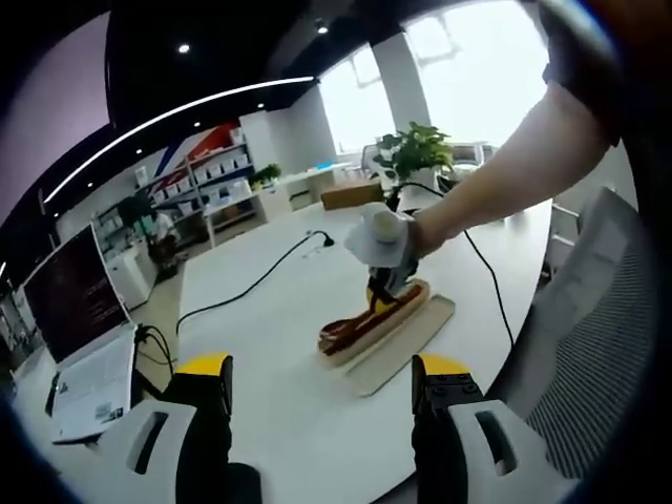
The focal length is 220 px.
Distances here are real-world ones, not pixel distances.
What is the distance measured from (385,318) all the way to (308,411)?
8.07 inches

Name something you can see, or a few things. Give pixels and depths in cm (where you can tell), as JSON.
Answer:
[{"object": "mesh chair", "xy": [599, 347]}, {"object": "spoon", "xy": [347, 332], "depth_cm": 35.8}, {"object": "laptop", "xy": [79, 336]}, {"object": "case", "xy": [404, 313], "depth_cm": 37.6}]

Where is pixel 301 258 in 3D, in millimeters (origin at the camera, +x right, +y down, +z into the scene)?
(-86, 12, 691)

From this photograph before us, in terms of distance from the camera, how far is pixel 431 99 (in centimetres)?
202.3

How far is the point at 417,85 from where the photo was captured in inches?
78.81

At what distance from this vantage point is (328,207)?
110.1cm

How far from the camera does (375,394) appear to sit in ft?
0.852

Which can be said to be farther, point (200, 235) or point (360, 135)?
point (200, 235)

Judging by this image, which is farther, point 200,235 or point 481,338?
point 200,235

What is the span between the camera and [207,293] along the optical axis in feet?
2.091

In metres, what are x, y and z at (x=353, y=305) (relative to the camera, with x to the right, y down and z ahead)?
(0.048, 0.102, 0.444)

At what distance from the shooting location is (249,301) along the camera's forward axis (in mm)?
545

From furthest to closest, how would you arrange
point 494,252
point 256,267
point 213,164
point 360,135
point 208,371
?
point 213,164
point 360,135
point 256,267
point 494,252
point 208,371

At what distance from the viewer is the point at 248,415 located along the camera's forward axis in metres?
0.257

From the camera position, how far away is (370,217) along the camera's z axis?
0.793ft

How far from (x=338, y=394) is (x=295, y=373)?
0.085 metres

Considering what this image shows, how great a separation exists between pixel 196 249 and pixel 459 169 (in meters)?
4.697

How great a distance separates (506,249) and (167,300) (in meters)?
3.465
